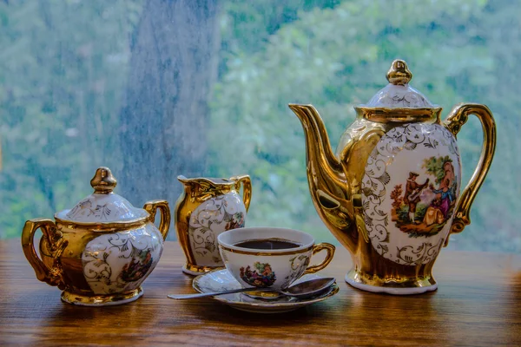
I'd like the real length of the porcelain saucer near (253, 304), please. approx. 122 millimetres
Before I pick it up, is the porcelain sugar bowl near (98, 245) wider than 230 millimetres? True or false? false
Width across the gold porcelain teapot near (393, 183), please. approx. 201 millimetres
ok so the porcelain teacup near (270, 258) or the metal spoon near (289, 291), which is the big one the metal spoon
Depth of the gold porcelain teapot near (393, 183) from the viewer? approx. 894 millimetres
